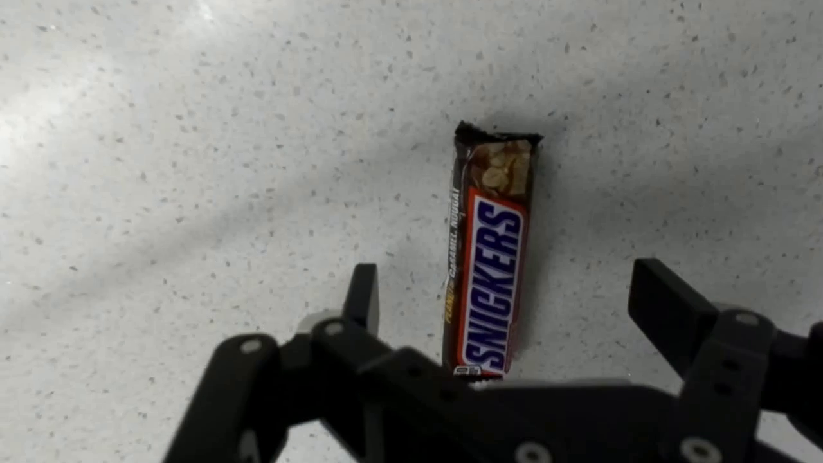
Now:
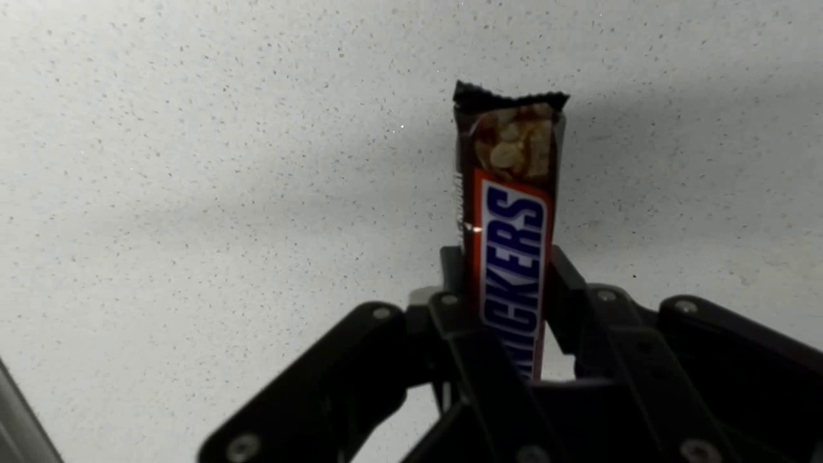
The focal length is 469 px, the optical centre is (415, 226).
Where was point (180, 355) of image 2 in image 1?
out of view
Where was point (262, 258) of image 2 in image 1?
hidden
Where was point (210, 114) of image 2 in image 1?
[92, 134]
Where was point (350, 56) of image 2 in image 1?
out of view
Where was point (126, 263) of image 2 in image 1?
[70, 443]
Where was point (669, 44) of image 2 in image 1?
out of view
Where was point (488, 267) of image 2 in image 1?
moved
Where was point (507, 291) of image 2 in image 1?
moved
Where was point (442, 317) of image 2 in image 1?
on the gripper
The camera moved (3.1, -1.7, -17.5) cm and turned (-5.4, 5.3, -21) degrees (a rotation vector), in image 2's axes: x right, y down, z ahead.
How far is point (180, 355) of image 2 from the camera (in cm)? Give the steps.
Match in image 1: out of view, so can't triangulate
Depth by eye ≈ 42.9 cm
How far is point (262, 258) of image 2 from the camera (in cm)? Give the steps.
Match in image 1: hidden, so can't triangulate
Depth by eye ≈ 38.9 cm
